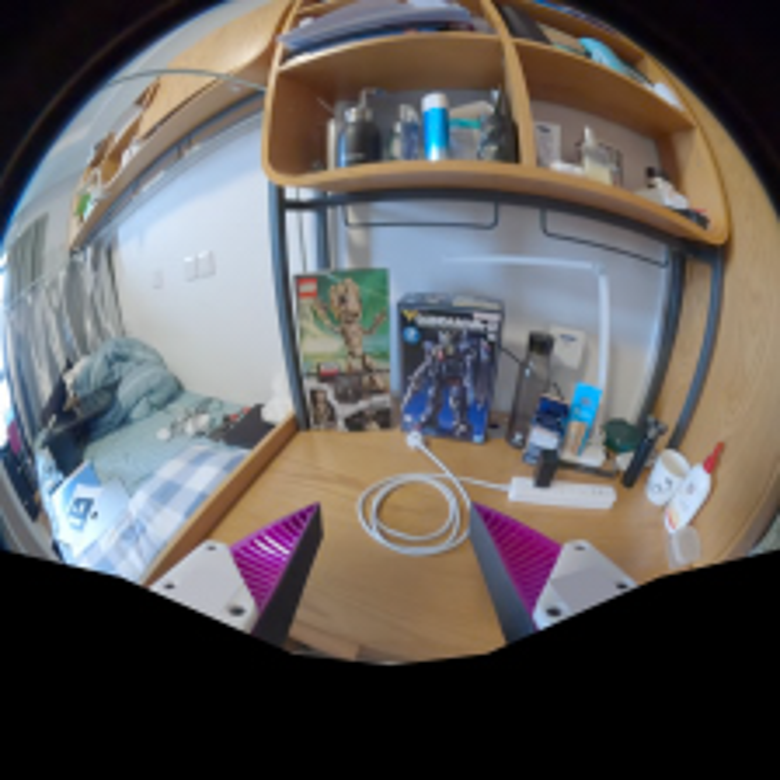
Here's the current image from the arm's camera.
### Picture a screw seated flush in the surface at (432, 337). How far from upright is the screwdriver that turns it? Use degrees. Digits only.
87

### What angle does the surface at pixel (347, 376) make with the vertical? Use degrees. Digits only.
5

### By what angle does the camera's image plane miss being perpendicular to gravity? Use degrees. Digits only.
61

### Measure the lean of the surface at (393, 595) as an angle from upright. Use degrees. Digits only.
90

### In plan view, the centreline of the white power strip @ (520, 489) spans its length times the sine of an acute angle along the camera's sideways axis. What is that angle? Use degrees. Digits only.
73

